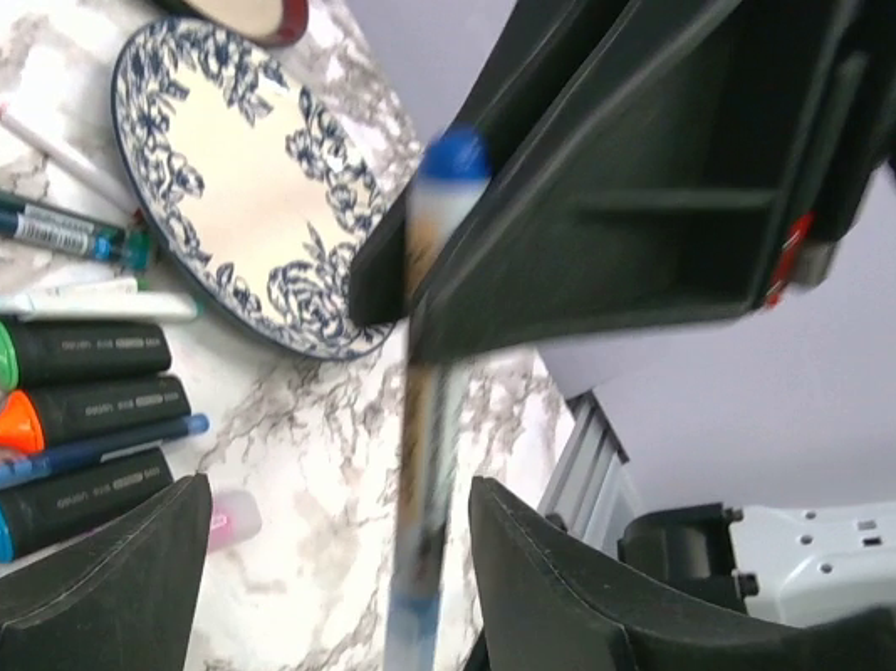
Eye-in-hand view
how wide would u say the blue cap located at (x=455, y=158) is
Roughly 0.4 inches.
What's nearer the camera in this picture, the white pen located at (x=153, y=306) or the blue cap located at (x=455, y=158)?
The blue cap is in front.
